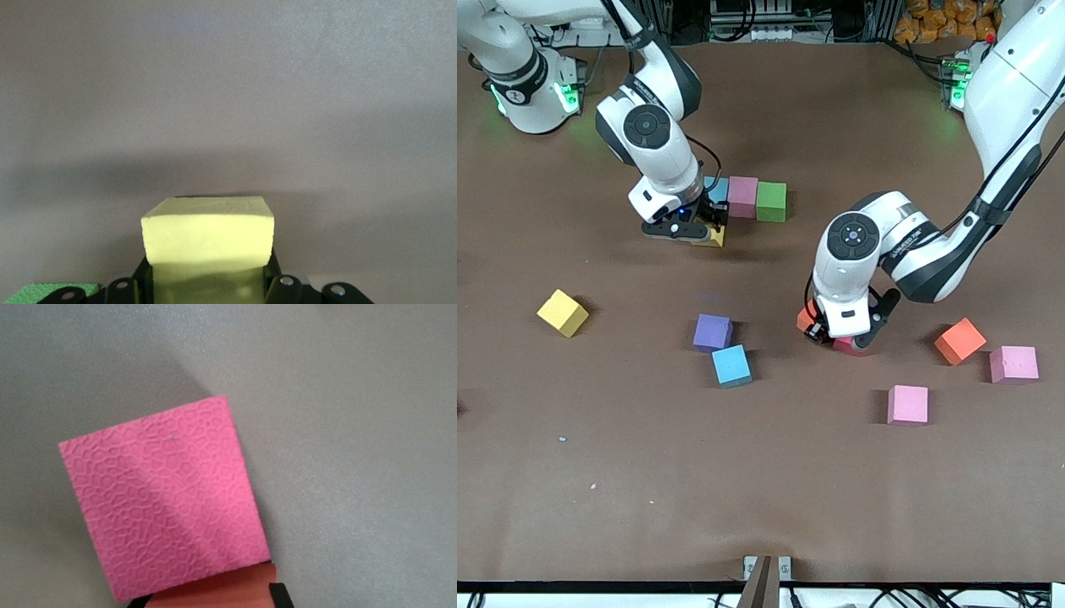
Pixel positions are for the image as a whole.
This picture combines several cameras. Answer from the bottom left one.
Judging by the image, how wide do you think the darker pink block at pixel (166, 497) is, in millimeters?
I'd say 58 millimeters.
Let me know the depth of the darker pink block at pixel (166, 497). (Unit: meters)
About 0.116 meters from the camera.
